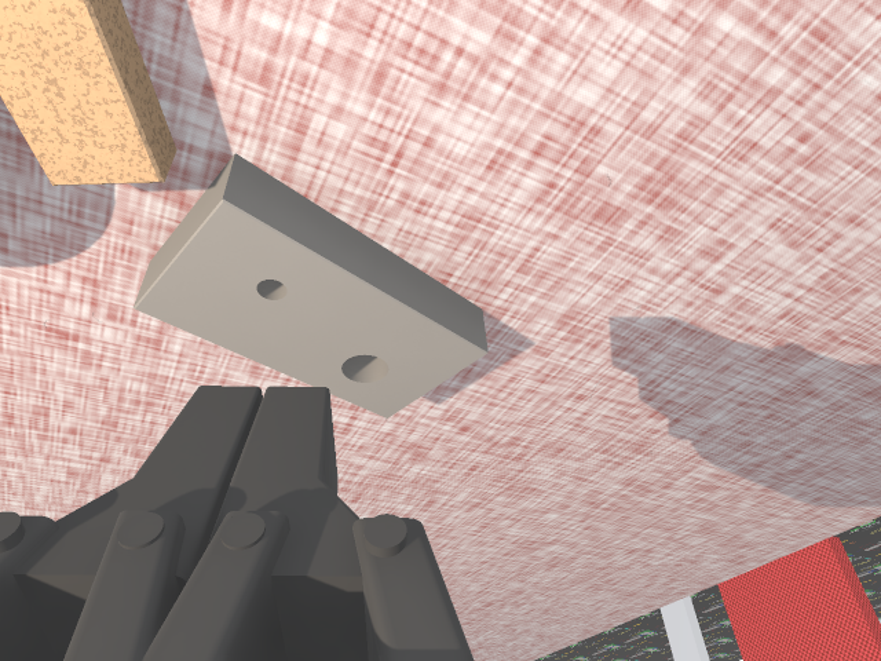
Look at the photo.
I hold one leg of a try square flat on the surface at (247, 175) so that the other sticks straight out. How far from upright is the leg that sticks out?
~90°

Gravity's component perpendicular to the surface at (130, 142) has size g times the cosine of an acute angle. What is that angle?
~0°

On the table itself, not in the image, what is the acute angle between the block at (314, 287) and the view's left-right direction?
~44°

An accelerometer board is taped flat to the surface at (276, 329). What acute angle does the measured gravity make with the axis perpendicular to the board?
~0°

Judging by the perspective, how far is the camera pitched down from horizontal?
~40°

